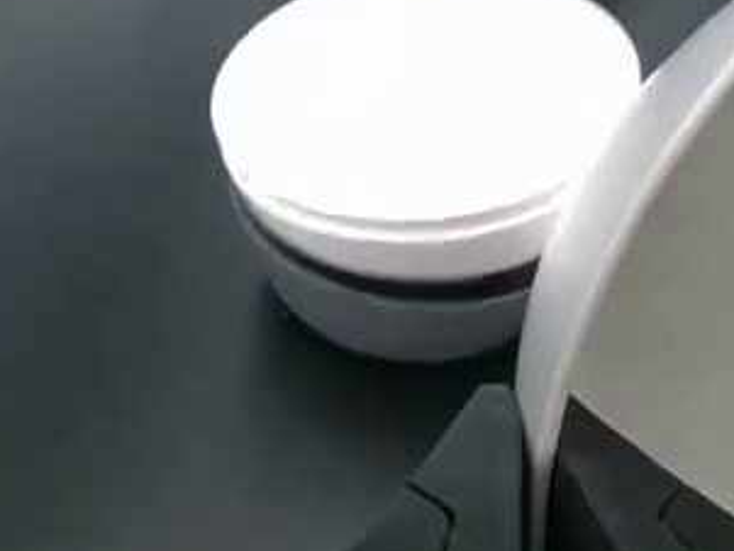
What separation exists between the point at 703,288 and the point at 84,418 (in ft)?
0.89

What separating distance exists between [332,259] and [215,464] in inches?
3.80

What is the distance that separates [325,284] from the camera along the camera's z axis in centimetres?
30.0

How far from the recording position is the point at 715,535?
0.06 metres

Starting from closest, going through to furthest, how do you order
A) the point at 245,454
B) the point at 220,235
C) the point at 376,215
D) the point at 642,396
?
the point at 642,396 < the point at 376,215 < the point at 245,454 < the point at 220,235

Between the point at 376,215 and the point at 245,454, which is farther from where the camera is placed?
the point at 245,454

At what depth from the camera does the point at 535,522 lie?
0.274 ft

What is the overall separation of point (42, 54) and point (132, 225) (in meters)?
0.16

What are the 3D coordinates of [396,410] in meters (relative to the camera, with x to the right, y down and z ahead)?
(0.013, 0.057, 0.332)

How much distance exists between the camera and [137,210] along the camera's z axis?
1.339 feet

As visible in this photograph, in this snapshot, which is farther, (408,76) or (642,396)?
(408,76)

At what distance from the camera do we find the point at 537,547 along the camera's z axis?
84 millimetres

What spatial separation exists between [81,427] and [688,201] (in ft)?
0.90

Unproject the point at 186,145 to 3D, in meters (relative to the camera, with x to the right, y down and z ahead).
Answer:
(-0.097, -0.071, 0.443)

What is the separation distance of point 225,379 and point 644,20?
405 mm

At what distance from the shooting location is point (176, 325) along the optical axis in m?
0.36

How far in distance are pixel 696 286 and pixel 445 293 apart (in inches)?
6.68

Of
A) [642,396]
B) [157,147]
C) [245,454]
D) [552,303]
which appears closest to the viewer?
[552,303]

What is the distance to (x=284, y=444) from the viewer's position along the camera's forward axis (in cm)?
32.0

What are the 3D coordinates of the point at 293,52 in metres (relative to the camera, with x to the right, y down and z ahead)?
(-0.029, -0.091, 0.329)

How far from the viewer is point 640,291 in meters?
0.12

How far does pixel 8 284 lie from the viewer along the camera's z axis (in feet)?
1.23

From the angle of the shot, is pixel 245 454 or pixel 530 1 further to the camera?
pixel 530 1
